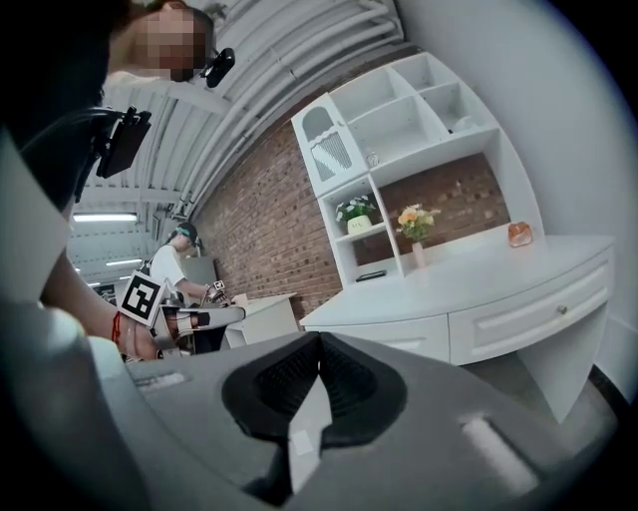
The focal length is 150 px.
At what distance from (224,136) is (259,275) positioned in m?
1.767

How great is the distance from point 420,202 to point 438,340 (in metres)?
0.812

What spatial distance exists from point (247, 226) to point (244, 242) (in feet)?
0.634

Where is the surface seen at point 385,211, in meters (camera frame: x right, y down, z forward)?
(0.291, -0.205, 0.629)

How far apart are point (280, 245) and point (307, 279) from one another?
0.415m

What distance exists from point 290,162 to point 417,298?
1.413m

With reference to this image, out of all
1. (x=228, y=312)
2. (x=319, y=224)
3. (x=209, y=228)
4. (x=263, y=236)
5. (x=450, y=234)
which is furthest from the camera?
(x=209, y=228)

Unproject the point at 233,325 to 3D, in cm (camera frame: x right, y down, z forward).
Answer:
(-56.2, 45.0, 85.6)

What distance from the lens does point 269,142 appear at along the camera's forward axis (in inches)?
53.16

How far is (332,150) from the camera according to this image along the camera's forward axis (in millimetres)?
701

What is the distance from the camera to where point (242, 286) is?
1.757 metres

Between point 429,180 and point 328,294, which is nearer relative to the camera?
point 429,180

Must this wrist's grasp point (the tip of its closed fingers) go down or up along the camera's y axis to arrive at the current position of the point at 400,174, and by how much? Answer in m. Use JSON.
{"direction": "up", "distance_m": 0.505}

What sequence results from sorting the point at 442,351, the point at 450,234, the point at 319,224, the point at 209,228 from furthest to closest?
the point at 209,228
the point at 319,224
the point at 450,234
the point at 442,351

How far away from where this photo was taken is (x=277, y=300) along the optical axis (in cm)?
112.6

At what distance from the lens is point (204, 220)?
225.0 cm

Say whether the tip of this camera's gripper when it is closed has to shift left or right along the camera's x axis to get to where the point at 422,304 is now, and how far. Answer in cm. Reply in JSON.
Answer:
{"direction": "right", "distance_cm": 25.5}

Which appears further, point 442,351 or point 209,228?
point 209,228

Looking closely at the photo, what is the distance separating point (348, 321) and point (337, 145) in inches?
32.10

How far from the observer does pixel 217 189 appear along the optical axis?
1946mm

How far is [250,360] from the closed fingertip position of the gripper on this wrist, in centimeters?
5.2

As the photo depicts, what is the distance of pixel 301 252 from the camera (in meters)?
1.255

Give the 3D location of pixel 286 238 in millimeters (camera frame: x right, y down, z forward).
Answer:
(-300, -168, 1323)

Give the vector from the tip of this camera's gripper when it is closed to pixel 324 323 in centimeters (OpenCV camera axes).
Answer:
(1.9, 13.8, 30.2)

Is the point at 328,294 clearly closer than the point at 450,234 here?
No

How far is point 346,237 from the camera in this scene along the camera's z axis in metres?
0.723

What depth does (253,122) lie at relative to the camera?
1.248m
